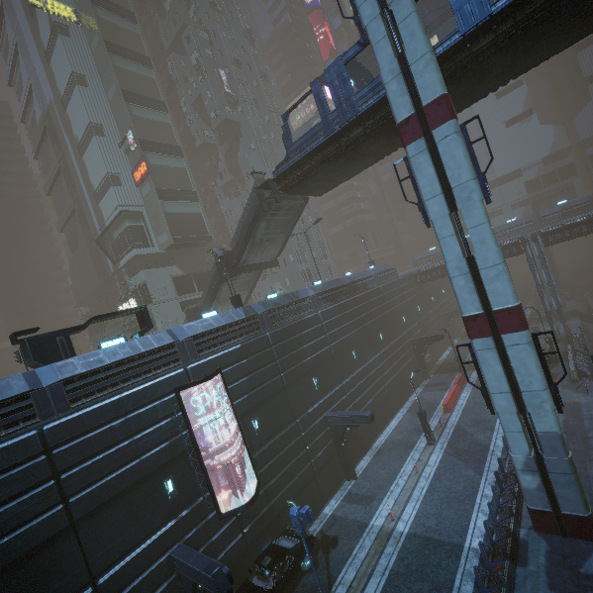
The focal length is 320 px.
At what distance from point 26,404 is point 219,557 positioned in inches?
428

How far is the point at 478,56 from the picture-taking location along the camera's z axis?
1329 centimetres

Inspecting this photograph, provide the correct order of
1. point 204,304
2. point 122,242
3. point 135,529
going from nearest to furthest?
point 135,529
point 204,304
point 122,242

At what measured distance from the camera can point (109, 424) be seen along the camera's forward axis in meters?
12.9

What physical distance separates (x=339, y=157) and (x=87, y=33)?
4079 centimetres

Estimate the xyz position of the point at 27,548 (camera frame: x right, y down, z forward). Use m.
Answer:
(-8.88, 8.34, 10.24)

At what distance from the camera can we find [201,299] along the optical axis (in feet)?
94.6

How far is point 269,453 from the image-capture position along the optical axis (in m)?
18.2

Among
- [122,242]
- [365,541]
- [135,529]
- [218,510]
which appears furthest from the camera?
[122,242]

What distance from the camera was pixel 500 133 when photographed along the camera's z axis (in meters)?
65.4

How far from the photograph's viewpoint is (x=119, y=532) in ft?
40.3

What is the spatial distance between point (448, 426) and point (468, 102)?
22.2 metres

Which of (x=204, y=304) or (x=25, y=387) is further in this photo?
(x=204, y=304)

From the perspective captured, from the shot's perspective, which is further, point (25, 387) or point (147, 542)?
point (147, 542)

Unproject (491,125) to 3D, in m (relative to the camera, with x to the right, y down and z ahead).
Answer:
(40.10, -35.12, 66.07)

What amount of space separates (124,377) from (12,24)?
58.6 meters

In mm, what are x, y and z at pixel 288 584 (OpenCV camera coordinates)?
(-364, 13284, 14271)

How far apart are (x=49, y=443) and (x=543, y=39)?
25.1 metres

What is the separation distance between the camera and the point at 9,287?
235 feet

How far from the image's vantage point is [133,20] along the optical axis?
40836mm

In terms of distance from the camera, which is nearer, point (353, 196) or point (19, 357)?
point (19, 357)

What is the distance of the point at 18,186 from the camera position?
7808 cm

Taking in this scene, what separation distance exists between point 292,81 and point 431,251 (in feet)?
168
